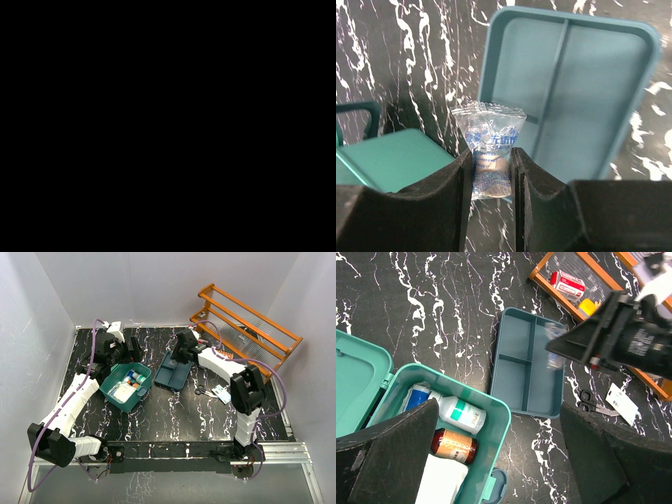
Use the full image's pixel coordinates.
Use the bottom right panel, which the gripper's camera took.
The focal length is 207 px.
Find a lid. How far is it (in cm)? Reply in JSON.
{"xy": [357, 388], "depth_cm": 25.6}
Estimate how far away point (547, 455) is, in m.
0.42
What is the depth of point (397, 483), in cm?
9.2
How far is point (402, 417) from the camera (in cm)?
10.7
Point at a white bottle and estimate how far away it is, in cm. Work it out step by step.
Location: (462, 414)
Endpoints: (450, 424), (461, 399)
Size in the image = √((461 − 450)² + (424 − 399)²) = 27 px
True size ≈ 4.4 cm
Depth = focal length × true size / size in the image = 207 × 4.4 / 27 = 33.7 cm
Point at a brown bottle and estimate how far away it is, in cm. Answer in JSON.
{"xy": [454, 445], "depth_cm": 32.3}
